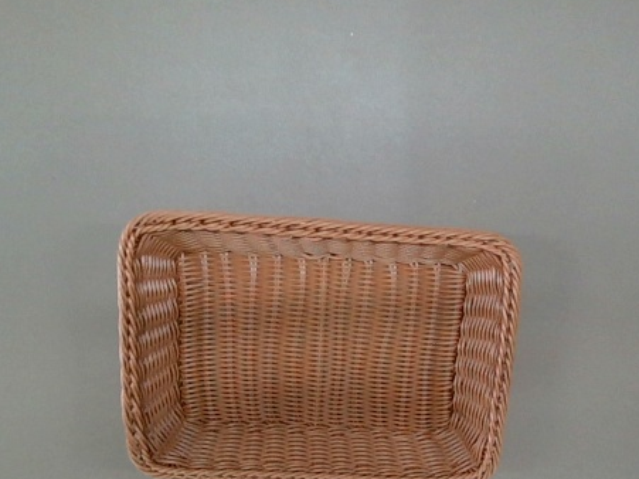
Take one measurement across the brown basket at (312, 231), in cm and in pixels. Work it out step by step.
Real span: about 34.4 cm
Edge pixels: (119, 342), (512, 364)
Span in the image = sqrt((512 - 119)^2 + (364 - 342)^2) = 394 px
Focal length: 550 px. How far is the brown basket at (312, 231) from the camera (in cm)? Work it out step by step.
Distance from the camera = focal length * real span / span in the image = 550 * 34.4 / 394 = 48.0 cm
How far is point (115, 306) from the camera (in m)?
0.525
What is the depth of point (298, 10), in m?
0.475
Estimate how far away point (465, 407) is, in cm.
54.1
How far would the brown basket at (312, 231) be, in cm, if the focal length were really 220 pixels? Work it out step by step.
Distance from the camera = focal length * real span / span in the image = 220 * 34.4 / 394 = 19.2 cm
